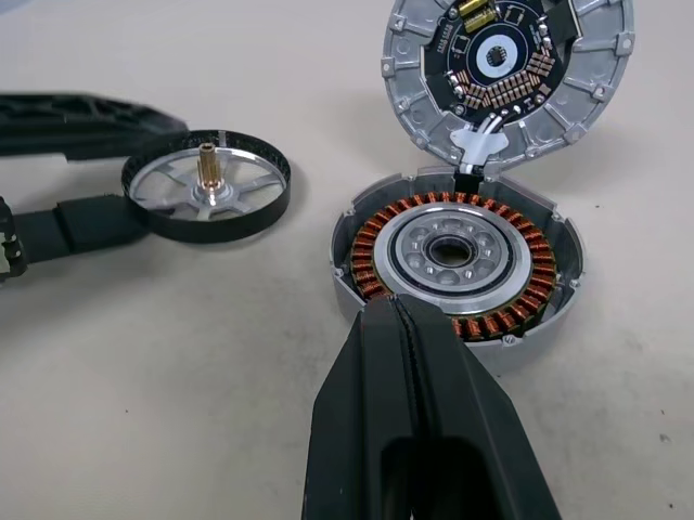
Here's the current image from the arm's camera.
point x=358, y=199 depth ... 0.179 m
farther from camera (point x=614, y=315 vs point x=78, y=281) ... Point x=78, y=281
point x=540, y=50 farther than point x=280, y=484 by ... 0.030 m
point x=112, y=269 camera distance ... 0.204 m
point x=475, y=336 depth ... 0.137 m
